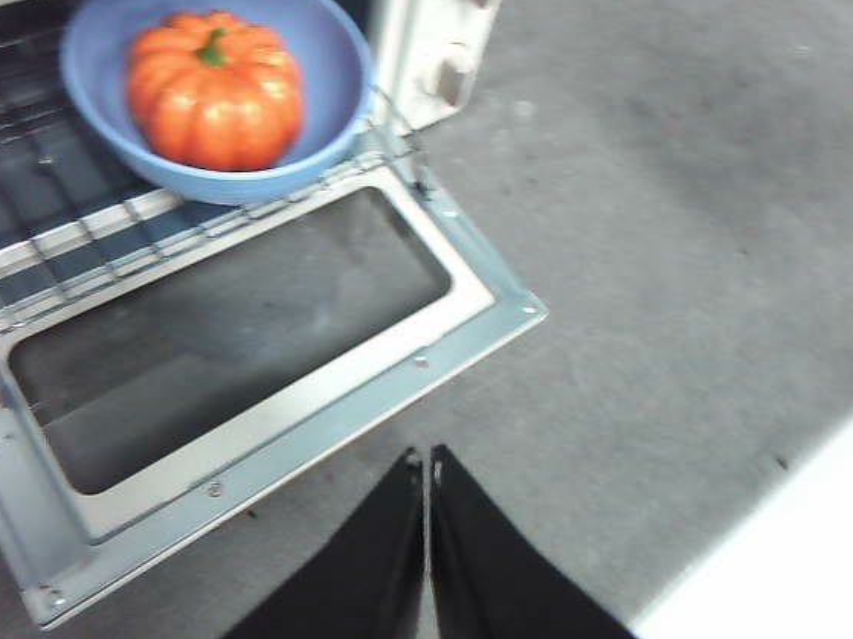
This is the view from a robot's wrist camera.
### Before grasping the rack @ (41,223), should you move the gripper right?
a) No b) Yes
a

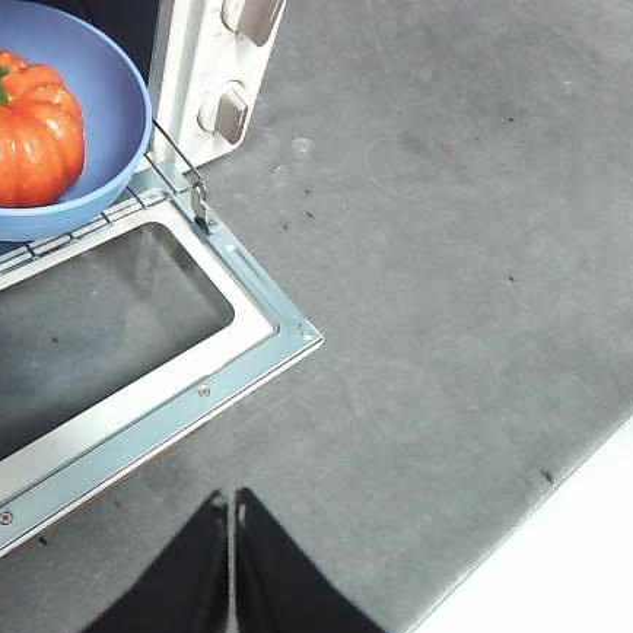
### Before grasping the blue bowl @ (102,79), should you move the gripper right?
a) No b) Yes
a

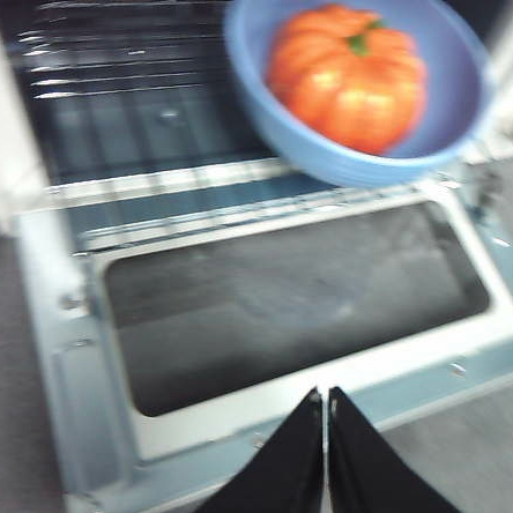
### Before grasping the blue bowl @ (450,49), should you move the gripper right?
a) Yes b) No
a

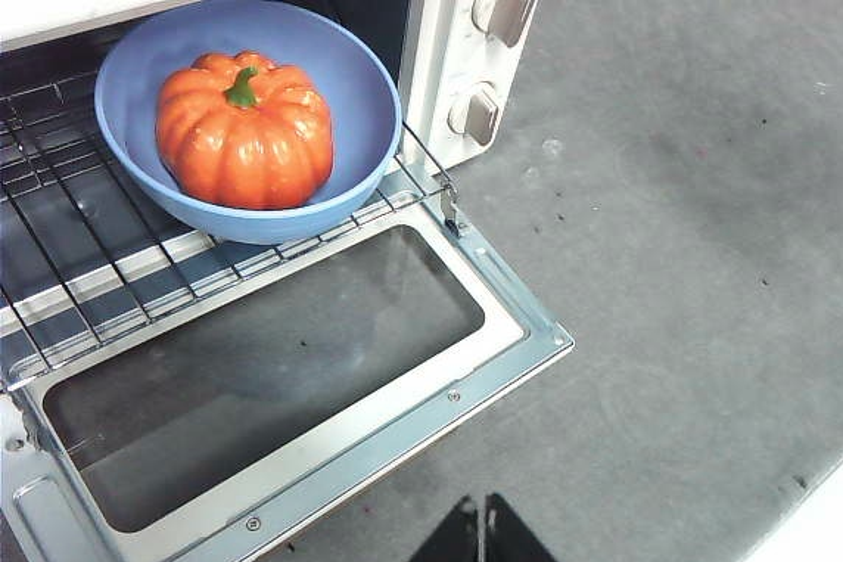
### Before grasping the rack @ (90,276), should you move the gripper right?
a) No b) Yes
a

